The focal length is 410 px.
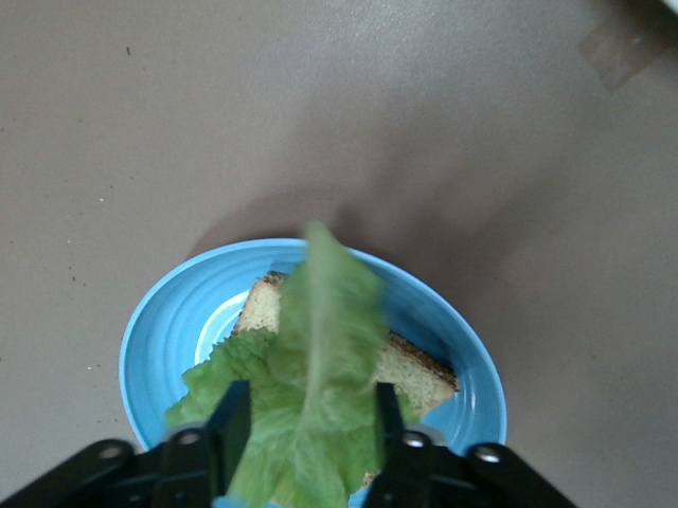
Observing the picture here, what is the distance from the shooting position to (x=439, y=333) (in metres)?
0.188

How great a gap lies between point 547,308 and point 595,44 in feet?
0.365

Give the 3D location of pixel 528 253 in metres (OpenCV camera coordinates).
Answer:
(0.084, -0.001, 0.184)

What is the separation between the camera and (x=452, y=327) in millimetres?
181

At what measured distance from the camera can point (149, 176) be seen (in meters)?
0.199

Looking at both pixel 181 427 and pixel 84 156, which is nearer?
pixel 181 427

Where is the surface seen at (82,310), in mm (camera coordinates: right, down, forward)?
(-152, 32, 238)

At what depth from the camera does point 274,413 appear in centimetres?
16.0

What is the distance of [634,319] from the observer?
18.7 centimetres

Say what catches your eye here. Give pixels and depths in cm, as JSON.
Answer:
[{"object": "blue plate", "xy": [159, 349], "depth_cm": 21.5}, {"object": "green lettuce leaf", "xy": [318, 360], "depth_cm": 15.2}]

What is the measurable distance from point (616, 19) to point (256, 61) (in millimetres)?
136

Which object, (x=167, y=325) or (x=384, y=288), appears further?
(x=167, y=325)

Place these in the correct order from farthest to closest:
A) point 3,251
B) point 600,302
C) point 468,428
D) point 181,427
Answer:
point 3,251
point 468,428
point 600,302
point 181,427

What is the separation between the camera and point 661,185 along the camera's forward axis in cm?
16.4

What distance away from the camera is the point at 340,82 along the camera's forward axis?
0.170m

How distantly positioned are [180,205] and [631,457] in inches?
10.55

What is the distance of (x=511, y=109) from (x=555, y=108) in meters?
0.017

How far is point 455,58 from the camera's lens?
160mm
